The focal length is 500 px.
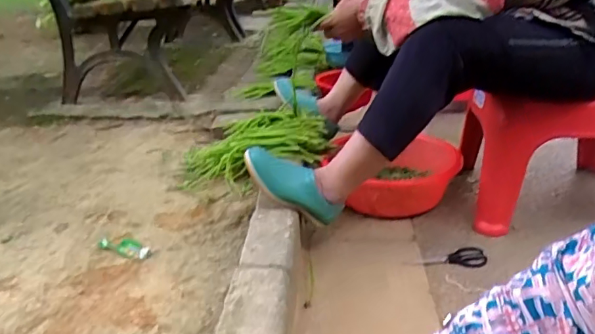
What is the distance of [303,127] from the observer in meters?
1.302

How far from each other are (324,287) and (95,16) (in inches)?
49.72

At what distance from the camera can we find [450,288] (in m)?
0.954

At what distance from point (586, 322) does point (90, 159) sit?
4.770 feet

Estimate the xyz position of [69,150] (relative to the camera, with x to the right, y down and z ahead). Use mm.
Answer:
(-679, -49, 1514)

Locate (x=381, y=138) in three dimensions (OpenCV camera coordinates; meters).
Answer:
(0.166, -0.057, 0.987)

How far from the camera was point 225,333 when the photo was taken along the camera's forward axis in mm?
666

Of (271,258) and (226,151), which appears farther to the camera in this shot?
(226,151)

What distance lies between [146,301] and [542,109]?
84.1cm

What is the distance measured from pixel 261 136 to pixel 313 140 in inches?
5.35

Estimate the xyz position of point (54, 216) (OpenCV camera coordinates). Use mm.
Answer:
(-542, 110, 1132)

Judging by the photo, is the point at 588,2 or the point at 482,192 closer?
the point at 588,2

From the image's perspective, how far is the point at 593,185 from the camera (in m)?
1.372

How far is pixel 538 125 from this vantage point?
1.025 metres

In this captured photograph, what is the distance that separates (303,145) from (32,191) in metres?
0.695

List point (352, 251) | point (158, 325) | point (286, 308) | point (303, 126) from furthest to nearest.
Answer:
point (303, 126) > point (352, 251) > point (158, 325) > point (286, 308)

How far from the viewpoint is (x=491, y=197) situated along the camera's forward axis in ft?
3.620

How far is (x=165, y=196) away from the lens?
1.260 m

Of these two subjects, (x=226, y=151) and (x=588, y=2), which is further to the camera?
(x=226, y=151)

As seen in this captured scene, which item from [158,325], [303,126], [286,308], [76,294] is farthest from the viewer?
[303,126]

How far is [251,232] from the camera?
2.937 ft

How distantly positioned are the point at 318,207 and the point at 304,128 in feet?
1.091

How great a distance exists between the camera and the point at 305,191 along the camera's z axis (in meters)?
1.006
